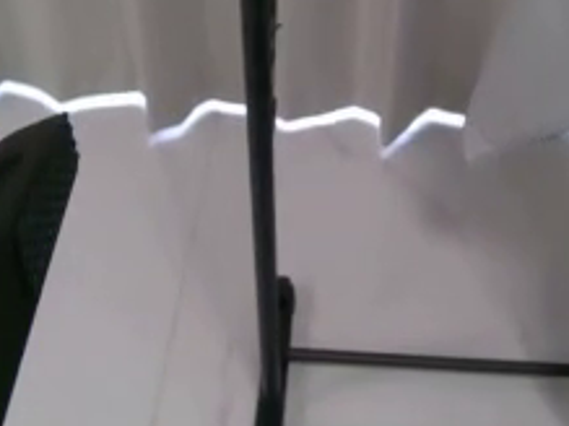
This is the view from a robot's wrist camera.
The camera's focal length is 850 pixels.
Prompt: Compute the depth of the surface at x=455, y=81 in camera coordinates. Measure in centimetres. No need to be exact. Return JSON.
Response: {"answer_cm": 153}

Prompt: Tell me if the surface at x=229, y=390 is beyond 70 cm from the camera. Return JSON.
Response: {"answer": true}

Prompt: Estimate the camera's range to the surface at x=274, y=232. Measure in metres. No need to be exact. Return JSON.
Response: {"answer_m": 0.89}

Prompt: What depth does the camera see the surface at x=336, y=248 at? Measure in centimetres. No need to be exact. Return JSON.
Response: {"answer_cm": 140}

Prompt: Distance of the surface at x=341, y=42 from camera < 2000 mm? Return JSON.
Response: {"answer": true}

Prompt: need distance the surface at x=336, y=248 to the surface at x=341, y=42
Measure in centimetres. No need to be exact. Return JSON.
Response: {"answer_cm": 39}

